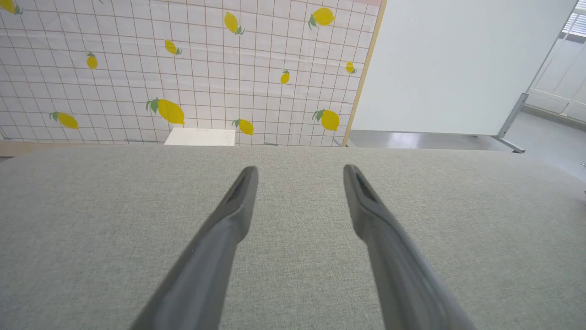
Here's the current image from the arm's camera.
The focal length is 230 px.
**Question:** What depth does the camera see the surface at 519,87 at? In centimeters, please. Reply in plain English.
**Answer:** The camera is separated from the surface at 519,87 by 125.0 cm.

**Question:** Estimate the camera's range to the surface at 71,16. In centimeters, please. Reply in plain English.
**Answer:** Relative to the camera, the surface at 71,16 sits at a depth of 57.9 cm.

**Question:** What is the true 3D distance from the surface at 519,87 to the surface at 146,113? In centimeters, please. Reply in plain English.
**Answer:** As the crow flies, the surface at 519,87 to the surface at 146,113 is 193.2 cm.

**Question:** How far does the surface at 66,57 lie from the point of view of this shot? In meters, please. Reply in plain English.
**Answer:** The z-distance from the camera to the surface at 66,57 is 0.631 m.

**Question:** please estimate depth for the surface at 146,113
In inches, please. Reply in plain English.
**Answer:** The z-distance from the camera to the surface at 146,113 is 30.4 in.

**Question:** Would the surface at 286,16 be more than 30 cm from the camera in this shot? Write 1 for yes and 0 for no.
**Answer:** 1

